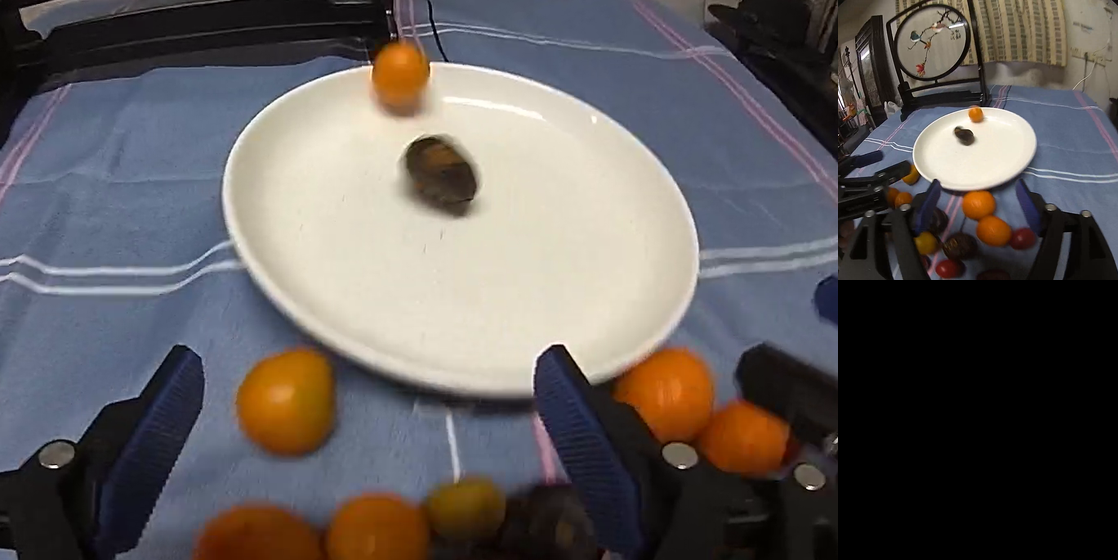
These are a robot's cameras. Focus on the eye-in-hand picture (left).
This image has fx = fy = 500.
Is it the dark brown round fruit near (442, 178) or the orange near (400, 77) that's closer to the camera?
dark brown round fruit

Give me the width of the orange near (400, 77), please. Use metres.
0.037

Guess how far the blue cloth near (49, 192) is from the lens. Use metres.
0.282

